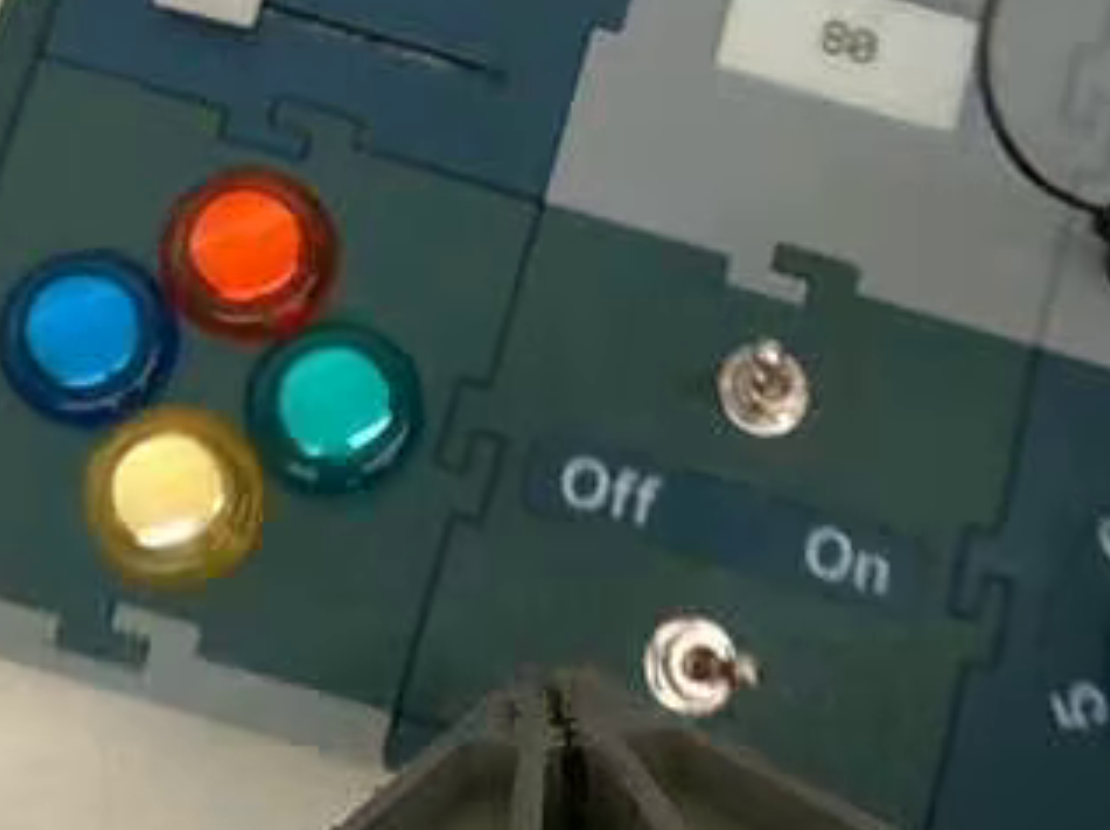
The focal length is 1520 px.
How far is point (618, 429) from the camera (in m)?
0.284
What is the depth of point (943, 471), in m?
0.287
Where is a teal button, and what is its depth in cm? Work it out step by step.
Position in the image: (337, 411)
Opposite edges: (246, 407), (418, 407)
Span in pixels = 418 - 246 = 172 px
True span: about 3.1 cm
Depth = focal length * true span / span in pixels = 1520 * 3.1 / 172 = 27.4 cm
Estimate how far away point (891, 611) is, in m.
0.283
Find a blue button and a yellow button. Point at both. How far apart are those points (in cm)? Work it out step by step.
Blue button: pixel (89, 330), depth: about 27.3 cm
Yellow button: pixel (169, 492), depth: about 27.0 cm
Gap in the image plane: about 3.3 cm
Depth gap = 27.3 - 27.0 = 0.3 cm
Distance = sqrt(gap in the image plane^2 + depth gap^2) = sqrt(3.3^2 + 0.3^2) = 3.3 cm
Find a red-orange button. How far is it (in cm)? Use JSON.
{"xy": [250, 250], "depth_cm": 27.7}
